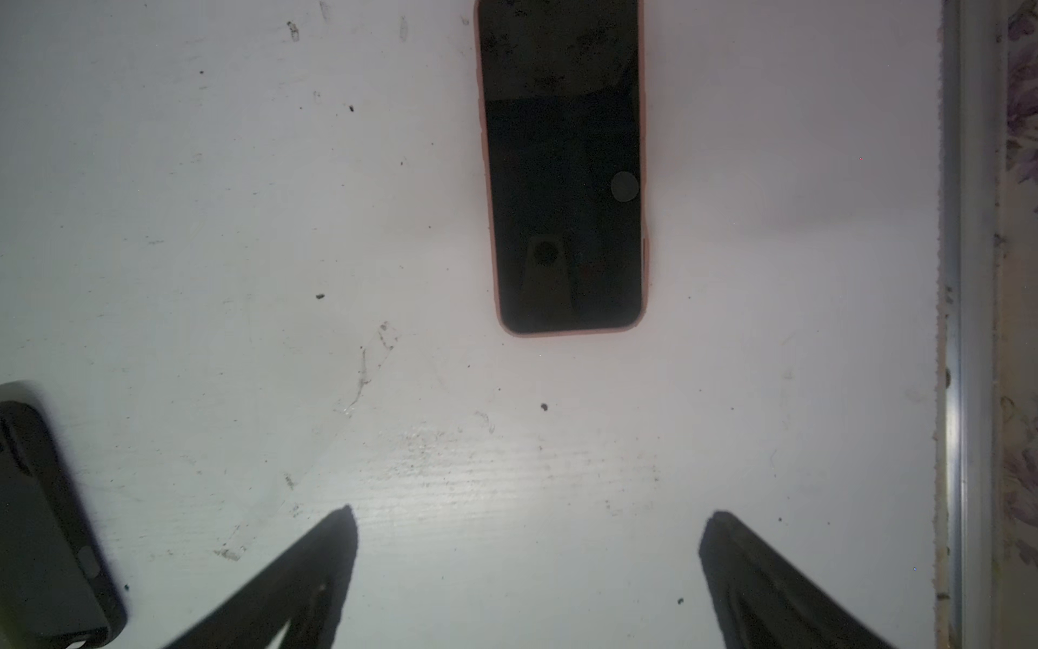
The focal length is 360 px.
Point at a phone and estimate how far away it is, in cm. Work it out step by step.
Pixel: (560, 50)
Edges: (486, 168), (644, 163)
Size in the image = sqrt((644 - 486)**2 + (168 - 163)**2) = 158 px
Actual size ~ 7.3 cm
Depth = focal length * actual size / size in the image = 360 * 7.3 / 158 = 16.6 cm
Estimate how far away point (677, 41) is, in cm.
16.8
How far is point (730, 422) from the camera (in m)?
0.193
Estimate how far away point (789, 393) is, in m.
0.190
